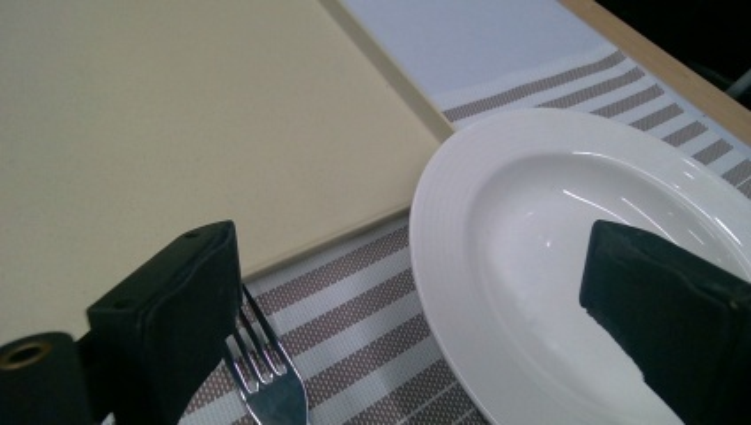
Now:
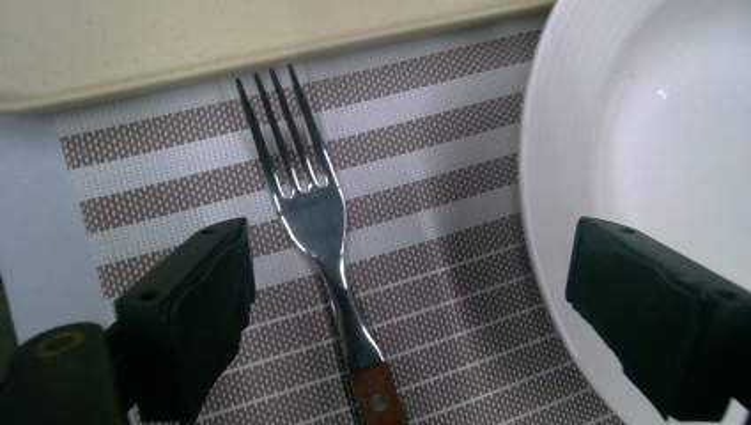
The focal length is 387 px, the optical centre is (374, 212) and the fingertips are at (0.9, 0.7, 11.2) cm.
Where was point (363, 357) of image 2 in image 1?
out of view
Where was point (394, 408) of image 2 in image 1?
out of view
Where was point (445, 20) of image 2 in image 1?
[348, 229]
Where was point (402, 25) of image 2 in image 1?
[321, 240]
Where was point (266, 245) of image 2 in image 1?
out of view
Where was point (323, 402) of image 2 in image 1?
out of view
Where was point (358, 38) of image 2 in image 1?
[290, 255]
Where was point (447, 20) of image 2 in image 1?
[349, 229]
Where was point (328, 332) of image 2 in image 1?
out of view
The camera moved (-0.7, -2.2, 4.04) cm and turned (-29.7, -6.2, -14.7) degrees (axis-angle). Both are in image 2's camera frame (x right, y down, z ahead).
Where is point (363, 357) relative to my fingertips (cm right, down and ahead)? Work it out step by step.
In image 1: out of view, so can't triangulate
Depth by eye ≈ 13.9 cm
Right of the camera = (x − centre x) × depth ÷ focal length = (363 − 374) × 13.9 ÷ 387 = -0.4 cm
Down from the camera = (y − centre y) × depth ÷ focal length = (357 − 212) × 13.9 ÷ 387 = 5.2 cm
From the fingertips = (right, down, depth) − fingertips = (-0.4, 5.2, 13.9) − (0.9, 0.7, 11.2) = (-1.3, 4.5, 2.7) cm
Would closing now pinch that exact spot? no
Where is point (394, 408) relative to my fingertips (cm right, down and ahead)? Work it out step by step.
In image 1: out of view, so can't triangulate
Depth by eye ≈ 13.7 cm
Right of the camera = (x − centre x) × depth ÷ focal length = (394 − 374) × 13.7 ÷ 387 = 0.7 cm
Down from the camera = (y − centre y) × depth ÷ focal length = (408 − 212) × 13.7 ÷ 387 = 6.9 cm
From the fingertips = (right, down, depth) − fingertips = (0.7, 6.9, 13.7) − (0.9, 0.7, 11.2) = (-0.2, 6.2, 2.5) cm
Would closing now pinch that exact spot? no
